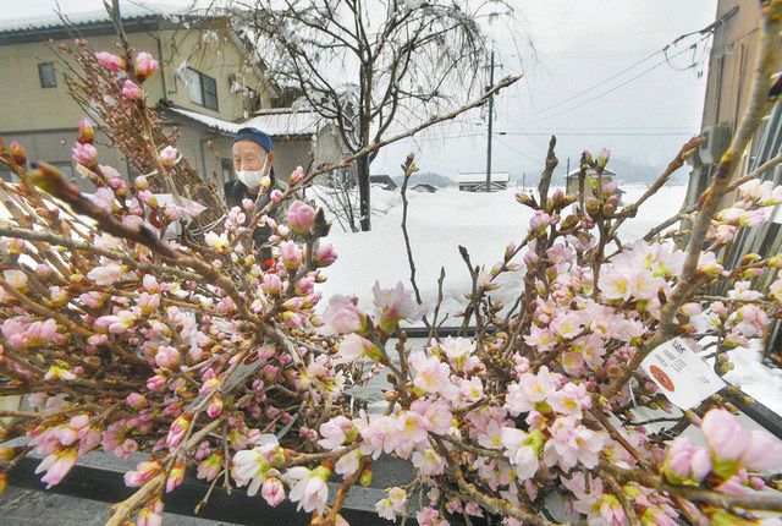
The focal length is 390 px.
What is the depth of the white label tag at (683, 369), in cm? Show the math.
Opposite edges: (658, 346), (704, 400)
Physical size ≈ 9.7 cm
Size in pixels = √((704 - 658)² + (400 - 346)²) = 71 px
Distance = focal length × physical size / size in pixels = 390 × 9.7 / 71 = 53.3 cm
